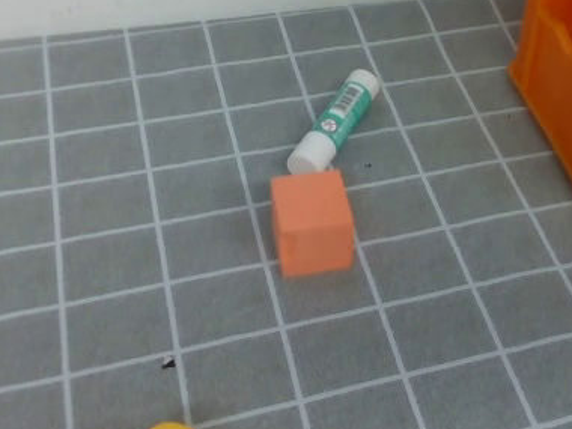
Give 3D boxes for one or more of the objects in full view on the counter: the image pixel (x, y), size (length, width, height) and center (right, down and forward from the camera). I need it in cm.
1. orange cube: [313, 229], [3.8, 3.7, 3.7], [1.3, 0.7, 46.6] cm

